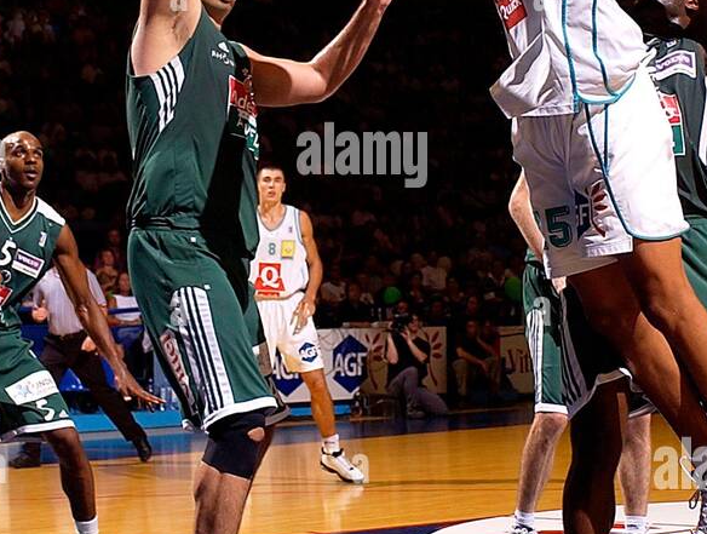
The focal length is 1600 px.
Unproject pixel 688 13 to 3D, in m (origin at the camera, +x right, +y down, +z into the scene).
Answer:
(1.12, -0.85, 5.35)

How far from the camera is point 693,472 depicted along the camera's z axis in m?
4.82

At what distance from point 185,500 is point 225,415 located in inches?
199

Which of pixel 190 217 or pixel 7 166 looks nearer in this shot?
pixel 190 217

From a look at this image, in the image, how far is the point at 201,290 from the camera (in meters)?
4.71

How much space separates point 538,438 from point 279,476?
4778 mm

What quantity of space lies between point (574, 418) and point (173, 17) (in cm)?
167

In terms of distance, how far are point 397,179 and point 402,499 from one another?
42.5 ft

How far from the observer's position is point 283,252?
10982 millimetres

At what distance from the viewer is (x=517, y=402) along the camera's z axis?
17.8 metres

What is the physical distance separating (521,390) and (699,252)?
1300 centimetres

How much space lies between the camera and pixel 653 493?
31.7 feet

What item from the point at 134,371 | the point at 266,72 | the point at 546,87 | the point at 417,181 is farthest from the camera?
the point at 417,181

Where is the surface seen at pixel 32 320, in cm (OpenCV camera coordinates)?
(-276, 46, 1381)

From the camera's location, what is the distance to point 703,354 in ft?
13.7

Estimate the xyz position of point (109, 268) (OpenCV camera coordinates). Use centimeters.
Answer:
(-224, 1, 1476)

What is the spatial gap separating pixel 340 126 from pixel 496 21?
4847mm

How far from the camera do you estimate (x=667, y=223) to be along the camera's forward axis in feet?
13.9

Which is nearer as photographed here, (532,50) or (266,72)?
(532,50)

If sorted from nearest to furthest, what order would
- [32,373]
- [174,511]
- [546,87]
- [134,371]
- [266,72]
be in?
1. [546,87]
2. [266,72]
3. [32,373]
4. [174,511]
5. [134,371]

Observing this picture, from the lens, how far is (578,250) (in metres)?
4.28

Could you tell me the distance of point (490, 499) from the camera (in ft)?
30.1

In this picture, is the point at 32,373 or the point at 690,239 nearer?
the point at 690,239
